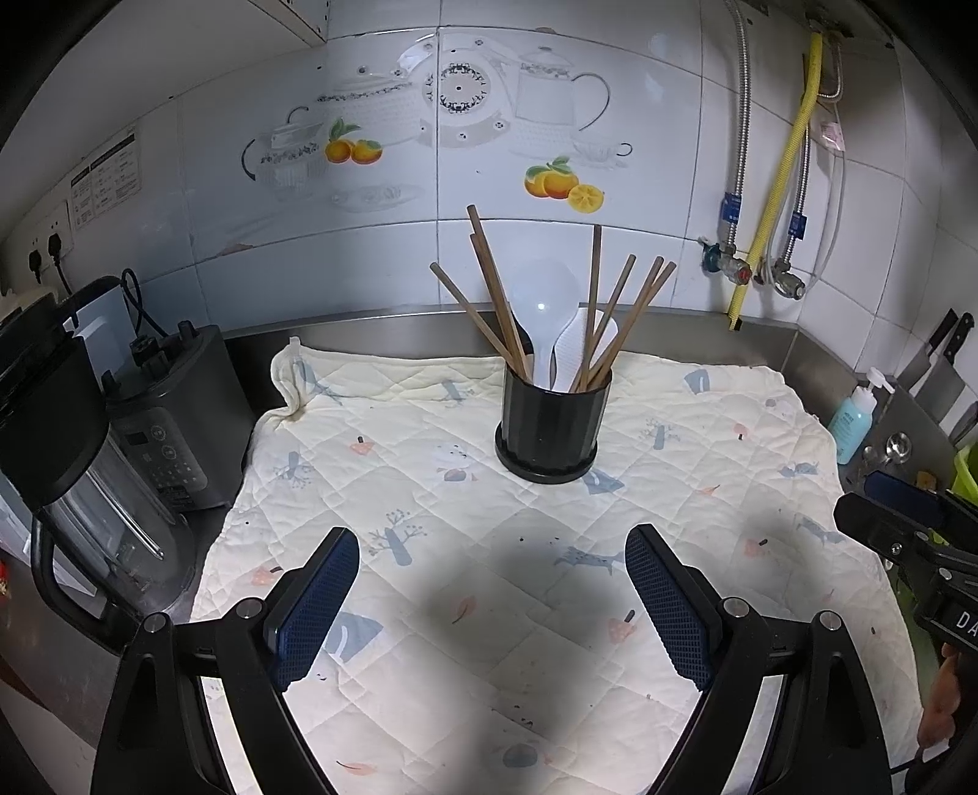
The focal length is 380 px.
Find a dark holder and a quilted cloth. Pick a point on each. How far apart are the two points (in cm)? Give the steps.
Dark holder: at (548, 432), depth ≈ 34.4 cm
Quilted cloth: at (494, 652), depth ≈ 24.7 cm
Gap across the image ≈ 17.3 cm
Depth gap = 34.4 − 24.7 = 9.7 cm
Total distance = √(gap across the image² + depth gap²) = √(17.3² + 9.7²) = 19.8 cm
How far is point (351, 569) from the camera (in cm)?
10.2
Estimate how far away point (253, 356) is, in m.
0.417
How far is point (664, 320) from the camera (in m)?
0.477
